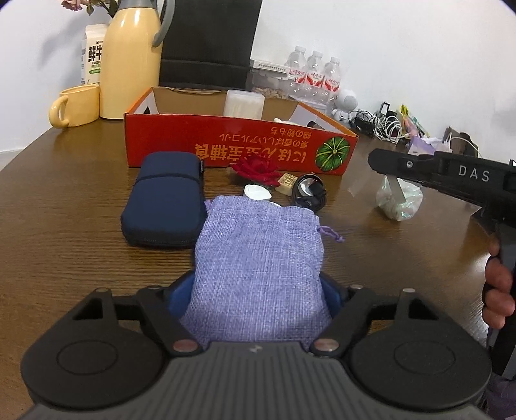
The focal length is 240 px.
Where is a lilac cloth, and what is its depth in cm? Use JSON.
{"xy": [257, 289], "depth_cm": 12.9}
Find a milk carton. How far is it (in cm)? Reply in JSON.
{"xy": [92, 40], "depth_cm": 34.2}
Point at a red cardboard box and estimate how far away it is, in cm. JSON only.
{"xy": [167, 120], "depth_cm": 24.6}
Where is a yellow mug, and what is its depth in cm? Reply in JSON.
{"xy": [77, 102], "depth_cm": 34.6}
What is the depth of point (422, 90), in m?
0.757
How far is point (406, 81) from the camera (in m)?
0.728
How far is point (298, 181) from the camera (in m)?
0.275
